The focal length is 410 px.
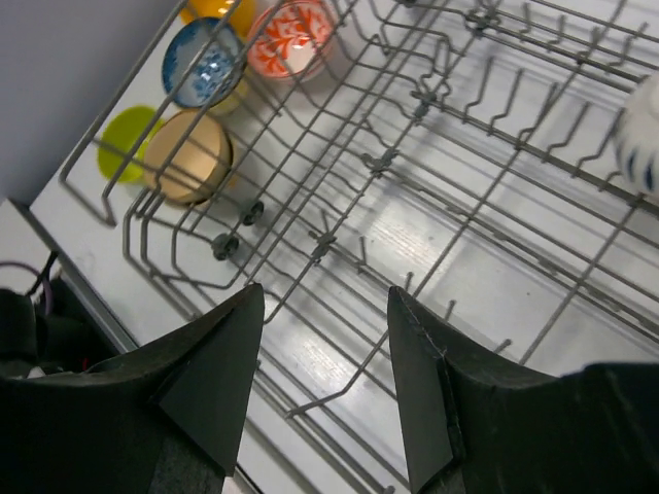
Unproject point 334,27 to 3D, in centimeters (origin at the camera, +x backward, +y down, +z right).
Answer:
(-43.5, -23.6, -0.4)

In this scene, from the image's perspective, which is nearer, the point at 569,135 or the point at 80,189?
the point at 569,135

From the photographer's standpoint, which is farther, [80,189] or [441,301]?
[80,189]

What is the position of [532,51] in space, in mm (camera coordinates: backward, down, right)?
(-425, -205, 207)

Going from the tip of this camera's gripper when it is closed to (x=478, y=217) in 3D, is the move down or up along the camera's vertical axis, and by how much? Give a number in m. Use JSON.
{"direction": "up", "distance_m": 0.047}

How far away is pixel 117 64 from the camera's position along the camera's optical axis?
2.167 ft

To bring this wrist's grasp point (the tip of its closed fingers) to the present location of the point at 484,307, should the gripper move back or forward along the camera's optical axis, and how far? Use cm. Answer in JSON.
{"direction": "forward", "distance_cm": 24.5}

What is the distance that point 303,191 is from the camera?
0.484m

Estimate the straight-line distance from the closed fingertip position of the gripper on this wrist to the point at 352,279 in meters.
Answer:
0.296

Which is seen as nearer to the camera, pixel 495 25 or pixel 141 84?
pixel 495 25

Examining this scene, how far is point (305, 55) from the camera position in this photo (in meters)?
0.522

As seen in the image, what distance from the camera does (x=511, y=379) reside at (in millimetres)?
66

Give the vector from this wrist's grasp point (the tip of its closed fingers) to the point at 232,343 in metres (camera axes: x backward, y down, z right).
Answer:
(0.042, 0.008, -0.023)

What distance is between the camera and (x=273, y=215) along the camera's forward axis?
1.606 feet

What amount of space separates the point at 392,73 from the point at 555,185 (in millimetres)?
213

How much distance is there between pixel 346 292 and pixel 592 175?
0.269 meters

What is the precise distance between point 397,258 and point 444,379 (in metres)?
0.365

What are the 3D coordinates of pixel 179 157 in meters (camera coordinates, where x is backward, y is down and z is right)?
(-0.477, -0.103, -0.187)

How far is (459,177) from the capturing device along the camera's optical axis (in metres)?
0.430

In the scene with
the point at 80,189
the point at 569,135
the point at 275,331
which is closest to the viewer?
the point at 569,135

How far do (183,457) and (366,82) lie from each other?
0.480m

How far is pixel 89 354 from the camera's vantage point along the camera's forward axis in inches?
20.70

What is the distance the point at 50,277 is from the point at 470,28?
64.7 centimetres

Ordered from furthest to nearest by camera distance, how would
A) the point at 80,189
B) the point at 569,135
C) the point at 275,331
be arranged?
the point at 80,189 > the point at 275,331 > the point at 569,135

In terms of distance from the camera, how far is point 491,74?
44.1cm

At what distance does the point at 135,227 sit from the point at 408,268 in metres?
0.383

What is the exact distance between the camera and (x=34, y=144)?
0.634 metres
